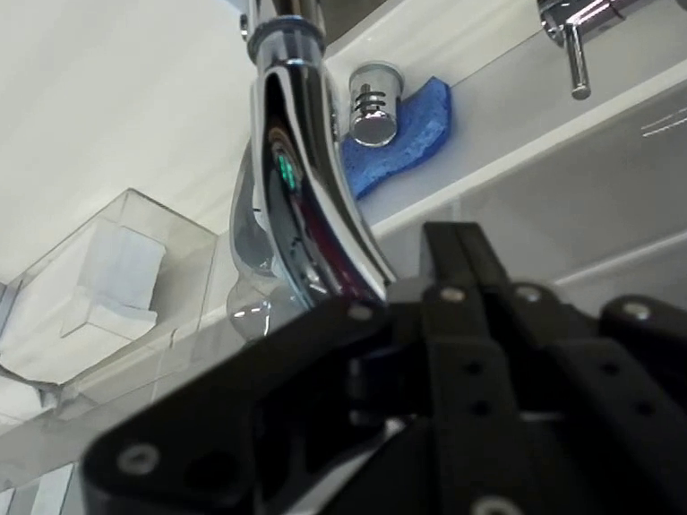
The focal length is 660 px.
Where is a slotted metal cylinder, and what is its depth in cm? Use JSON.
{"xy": [375, 105], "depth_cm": 51.9}
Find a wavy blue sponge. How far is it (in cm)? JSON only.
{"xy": [411, 131], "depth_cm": 52.1}
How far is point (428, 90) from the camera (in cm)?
54.1
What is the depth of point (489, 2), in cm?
49.0
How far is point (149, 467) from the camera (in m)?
0.084
